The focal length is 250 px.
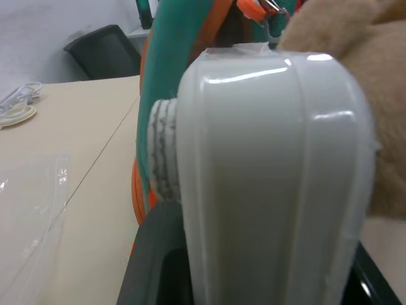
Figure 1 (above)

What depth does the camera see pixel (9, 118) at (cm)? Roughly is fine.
58 cm.
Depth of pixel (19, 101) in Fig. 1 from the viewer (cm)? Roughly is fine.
65 cm.
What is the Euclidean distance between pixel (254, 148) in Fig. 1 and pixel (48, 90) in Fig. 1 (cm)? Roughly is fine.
85 cm.
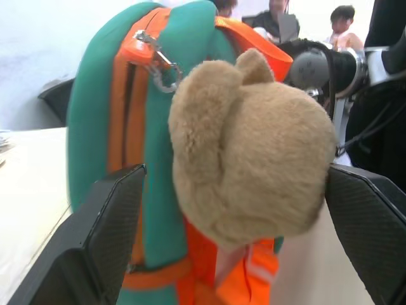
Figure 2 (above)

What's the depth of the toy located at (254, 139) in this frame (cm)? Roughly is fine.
9 cm.
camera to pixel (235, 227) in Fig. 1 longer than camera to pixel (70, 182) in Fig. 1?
No.
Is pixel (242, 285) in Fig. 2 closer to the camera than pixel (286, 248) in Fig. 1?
No.
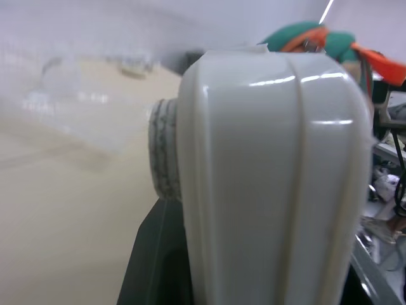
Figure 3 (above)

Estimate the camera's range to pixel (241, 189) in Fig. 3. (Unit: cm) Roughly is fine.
5 cm.
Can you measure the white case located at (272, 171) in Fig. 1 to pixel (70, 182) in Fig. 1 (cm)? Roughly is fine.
38 cm.
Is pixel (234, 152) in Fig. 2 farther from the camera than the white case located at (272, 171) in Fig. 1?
Yes.
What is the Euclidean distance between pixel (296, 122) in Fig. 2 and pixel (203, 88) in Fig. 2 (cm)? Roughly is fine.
3 cm.
